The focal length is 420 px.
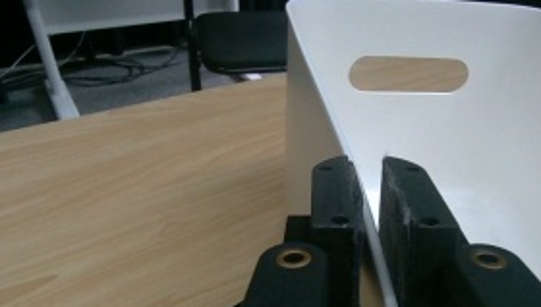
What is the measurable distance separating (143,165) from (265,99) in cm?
16.0

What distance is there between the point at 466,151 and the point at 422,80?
0.24 metres

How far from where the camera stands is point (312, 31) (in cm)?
27.0

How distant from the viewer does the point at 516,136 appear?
287mm

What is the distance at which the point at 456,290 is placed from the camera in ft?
0.21

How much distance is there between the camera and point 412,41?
27.8 centimetres

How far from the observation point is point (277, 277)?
6.7cm

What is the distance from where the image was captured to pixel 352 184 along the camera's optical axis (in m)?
0.09

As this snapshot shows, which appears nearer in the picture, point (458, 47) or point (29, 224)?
point (458, 47)

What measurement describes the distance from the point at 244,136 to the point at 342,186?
1.030 feet

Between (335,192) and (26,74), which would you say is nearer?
(335,192)

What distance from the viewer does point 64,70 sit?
1.95m

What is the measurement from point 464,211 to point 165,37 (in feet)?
6.95

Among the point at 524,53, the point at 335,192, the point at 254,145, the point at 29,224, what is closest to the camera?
the point at 335,192

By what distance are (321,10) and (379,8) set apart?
0.04 meters

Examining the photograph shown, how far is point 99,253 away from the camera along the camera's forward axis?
0.918ft

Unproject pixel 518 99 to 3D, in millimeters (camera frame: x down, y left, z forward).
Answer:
(-40, -179, 285)

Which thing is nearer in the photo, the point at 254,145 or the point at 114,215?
the point at 114,215

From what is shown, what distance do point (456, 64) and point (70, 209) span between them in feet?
1.67

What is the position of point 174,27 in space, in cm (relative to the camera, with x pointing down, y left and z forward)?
(-62.0, 46.4, 221.2)

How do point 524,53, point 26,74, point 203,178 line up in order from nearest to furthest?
point 524,53 < point 203,178 < point 26,74

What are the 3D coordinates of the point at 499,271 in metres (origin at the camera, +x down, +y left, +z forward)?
(0.019, -0.037, 0.063)

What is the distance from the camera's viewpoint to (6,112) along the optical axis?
1.67 meters
